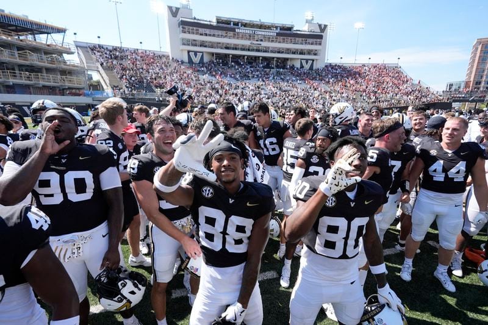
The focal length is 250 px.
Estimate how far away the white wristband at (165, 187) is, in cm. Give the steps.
Endpoints: (153, 176), (177, 188)
Real size ≈ 20.5 cm
Size in pixels = √((177 - 153)² + (188 - 176)²) = 27 px
Distance = focal length × real size / size in pixels = 250 × 20.5 / 27 = 189.8 cm
